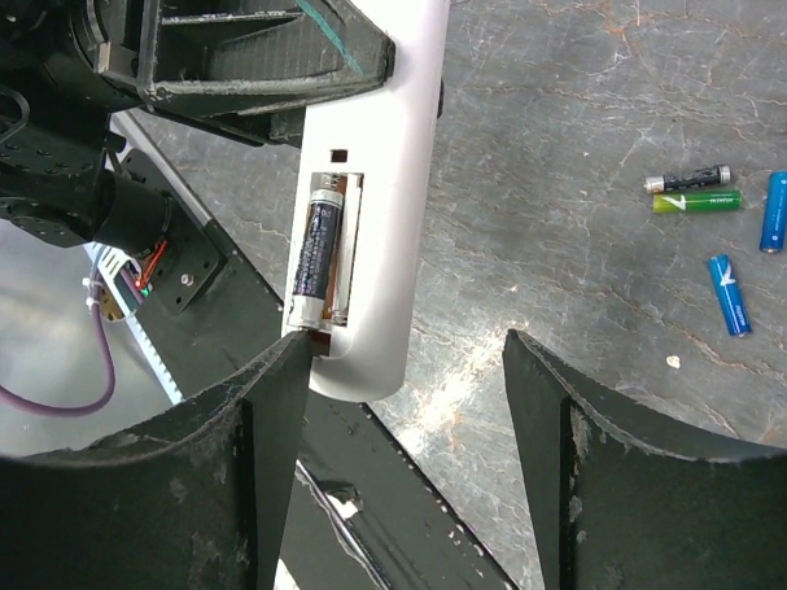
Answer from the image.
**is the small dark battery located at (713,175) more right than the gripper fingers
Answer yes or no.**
Yes.

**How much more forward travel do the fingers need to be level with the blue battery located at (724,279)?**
8.4 centimeters or so.

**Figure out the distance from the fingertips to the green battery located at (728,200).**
About 21.9 centimeters.

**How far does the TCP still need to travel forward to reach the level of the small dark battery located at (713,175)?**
Approximately 13.7 centimeters.

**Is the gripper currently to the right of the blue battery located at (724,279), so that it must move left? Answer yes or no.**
No.

